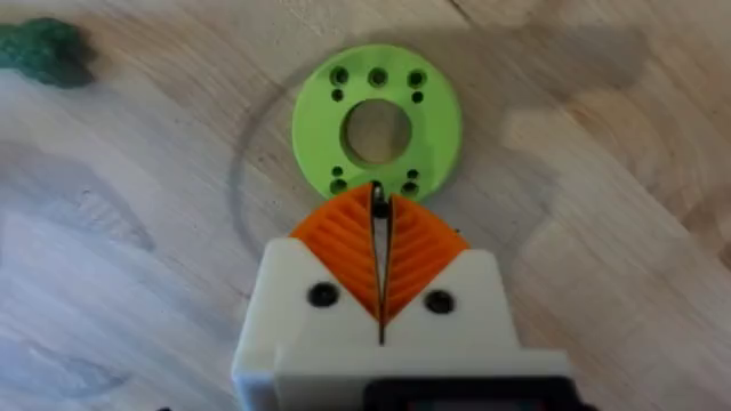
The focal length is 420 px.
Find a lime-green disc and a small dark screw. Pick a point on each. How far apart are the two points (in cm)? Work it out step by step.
Lime-green disc: at (377, 72), depth ≈ 22.0 cm
Small dark screw: at (323, 295), depth ≈ 14.3 cm
Gap in the image plane ≈ 10.1 cm
Depth gap = 22.0 − 14.3 = 7.7 cm
Distance = √(gap in the image plane² + depth gap²) = √(10.1² + 7.7²) = 12.7 cm
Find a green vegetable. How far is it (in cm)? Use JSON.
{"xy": [43, 47], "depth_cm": 20.9}
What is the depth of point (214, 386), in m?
0.296
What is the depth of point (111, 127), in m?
0.247
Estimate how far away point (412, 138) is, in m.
0.223
